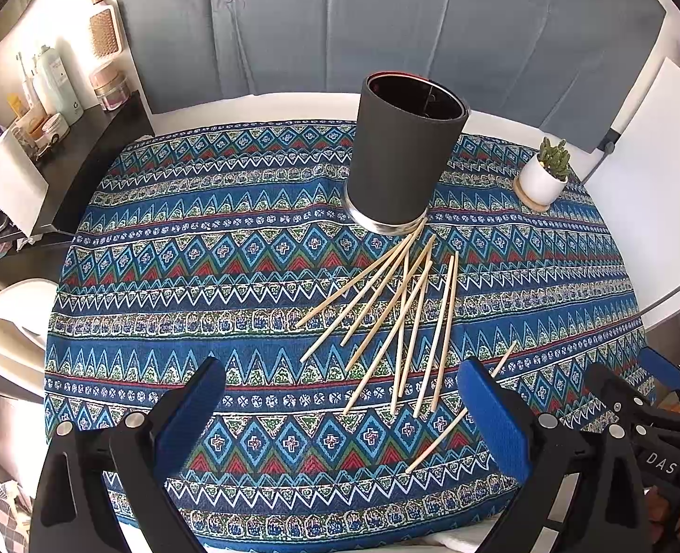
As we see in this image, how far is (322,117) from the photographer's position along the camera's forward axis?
53.5 cm

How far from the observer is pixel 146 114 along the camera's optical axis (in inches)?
18.11

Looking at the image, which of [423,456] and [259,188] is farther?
[259,188]

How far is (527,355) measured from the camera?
29.1cm

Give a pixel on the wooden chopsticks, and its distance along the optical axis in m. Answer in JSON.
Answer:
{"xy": [402, 316], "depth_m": 0.296}

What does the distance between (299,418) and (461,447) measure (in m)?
0.170

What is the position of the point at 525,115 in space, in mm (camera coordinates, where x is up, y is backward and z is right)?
(390, -509, 447)

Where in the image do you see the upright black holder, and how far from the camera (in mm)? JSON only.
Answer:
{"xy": [404, 156], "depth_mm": 251}

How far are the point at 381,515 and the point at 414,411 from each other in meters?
0.114

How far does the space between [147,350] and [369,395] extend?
242 millimetres

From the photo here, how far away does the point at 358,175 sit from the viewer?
30.9 centimetres

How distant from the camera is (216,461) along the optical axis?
8.56 inches

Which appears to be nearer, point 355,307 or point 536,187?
point 355,307

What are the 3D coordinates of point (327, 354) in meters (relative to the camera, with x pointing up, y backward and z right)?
(-0.077, -0.279, -0.012)

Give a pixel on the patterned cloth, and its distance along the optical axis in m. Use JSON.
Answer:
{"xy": [200, 273], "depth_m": 0.305}

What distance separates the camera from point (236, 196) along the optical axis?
0.360 metres

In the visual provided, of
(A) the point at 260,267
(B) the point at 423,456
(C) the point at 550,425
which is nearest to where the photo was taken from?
(C) the point at 550,425

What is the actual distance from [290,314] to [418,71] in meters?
0.512

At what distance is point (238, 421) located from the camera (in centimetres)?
23.9

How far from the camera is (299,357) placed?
275 millimetres
